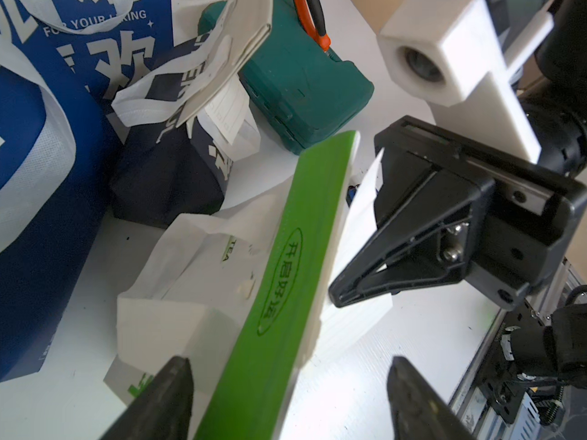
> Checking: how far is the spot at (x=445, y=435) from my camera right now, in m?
roughly 0.068m
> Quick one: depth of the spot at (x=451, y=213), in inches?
roughly 5.7in
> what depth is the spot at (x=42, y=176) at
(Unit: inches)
roughly 7.9in
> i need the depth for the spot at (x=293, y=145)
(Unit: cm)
roughly 43.8cm
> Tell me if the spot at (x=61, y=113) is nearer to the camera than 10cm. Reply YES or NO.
NO
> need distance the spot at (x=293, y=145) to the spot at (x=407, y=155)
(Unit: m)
roughly 0.283m
